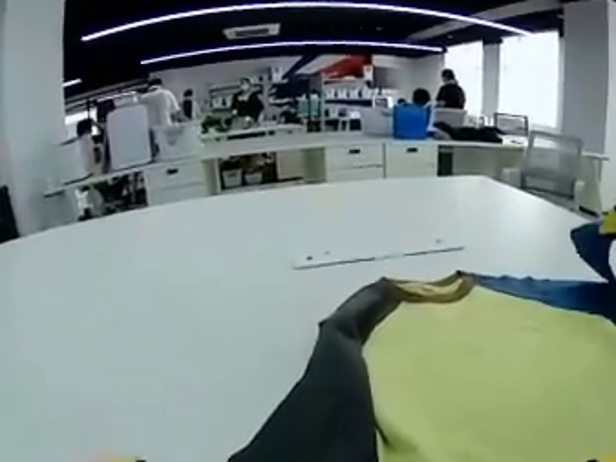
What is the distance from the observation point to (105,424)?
1.037 feet

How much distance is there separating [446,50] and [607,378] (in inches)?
288.20

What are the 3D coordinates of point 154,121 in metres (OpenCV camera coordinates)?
(-1.042, -0.772, 2.415)

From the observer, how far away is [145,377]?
389 millimetres

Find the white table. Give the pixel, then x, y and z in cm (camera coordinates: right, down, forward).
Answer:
[35, 349], at (-42.5, 15.1, 46.4)

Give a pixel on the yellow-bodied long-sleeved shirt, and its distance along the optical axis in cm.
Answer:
(529, 422), 25.4 cm

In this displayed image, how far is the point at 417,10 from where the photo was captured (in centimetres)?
466.7

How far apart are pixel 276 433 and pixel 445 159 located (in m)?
2.905

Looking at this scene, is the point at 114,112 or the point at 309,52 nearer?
the point at 114,112

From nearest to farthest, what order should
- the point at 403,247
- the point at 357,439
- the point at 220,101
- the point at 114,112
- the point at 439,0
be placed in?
the point at 357,439 → the point at 403,247 → the point at 114,112 → the point at 439,0 → the point at 220,101

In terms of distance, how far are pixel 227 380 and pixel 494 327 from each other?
0.301 metres

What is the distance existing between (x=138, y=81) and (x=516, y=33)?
594.6cm

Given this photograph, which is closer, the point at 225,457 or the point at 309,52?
the point at 225,457

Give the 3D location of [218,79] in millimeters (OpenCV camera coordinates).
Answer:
(-1618, -2712, 6371)

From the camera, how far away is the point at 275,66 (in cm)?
641.6

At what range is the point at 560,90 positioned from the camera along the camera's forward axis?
3.721 metres

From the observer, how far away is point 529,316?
40.2 centimetres

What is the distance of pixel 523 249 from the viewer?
61.4 centimetres

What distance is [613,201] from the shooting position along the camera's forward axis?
11.099 ft
